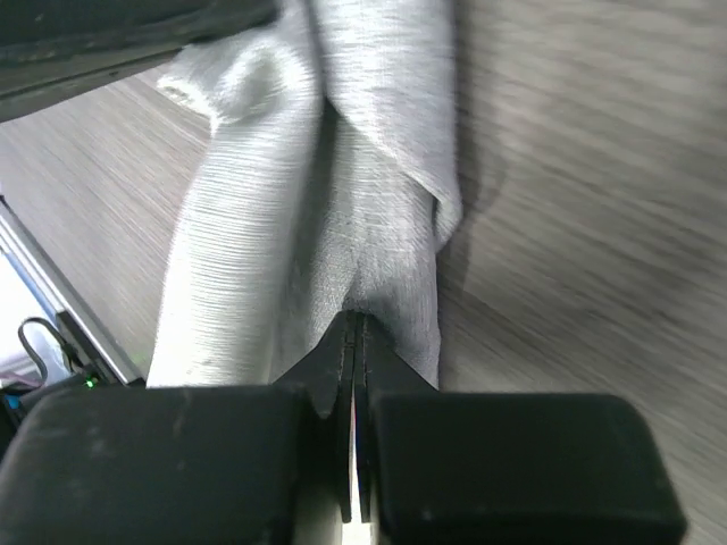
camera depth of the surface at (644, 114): 8.5 cm.
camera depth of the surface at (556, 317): 11.0 cm.
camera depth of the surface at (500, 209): 11.1 cm.
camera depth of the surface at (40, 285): 48.7 cm.
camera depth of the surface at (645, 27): 8.1 cm.
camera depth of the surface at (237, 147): 10.5 cm.
